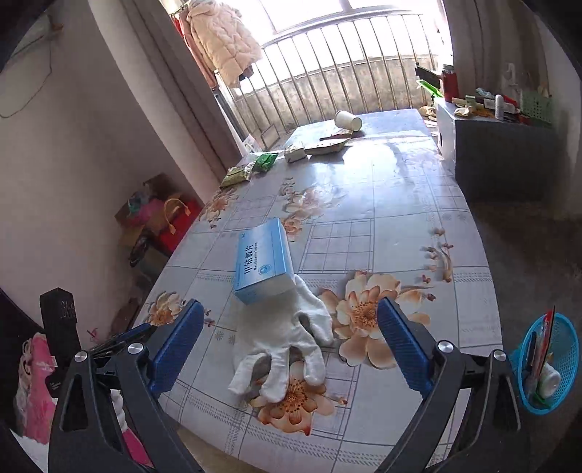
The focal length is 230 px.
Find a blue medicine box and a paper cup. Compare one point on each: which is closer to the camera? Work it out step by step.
Blue medicine box: at (263, 261), depth: about 27.9 cm
Paper cup: at (348, 121), depth: about 65.3 cm
Comparison: 27.9 < 65.3
Closer: blue medicine box
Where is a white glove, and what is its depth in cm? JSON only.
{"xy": [287, 346], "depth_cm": 23.3}
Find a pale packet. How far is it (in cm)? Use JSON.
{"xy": [237, 175], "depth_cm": 58.4}
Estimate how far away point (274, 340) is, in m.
0.244
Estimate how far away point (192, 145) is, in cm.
121.0
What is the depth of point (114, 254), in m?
1.265
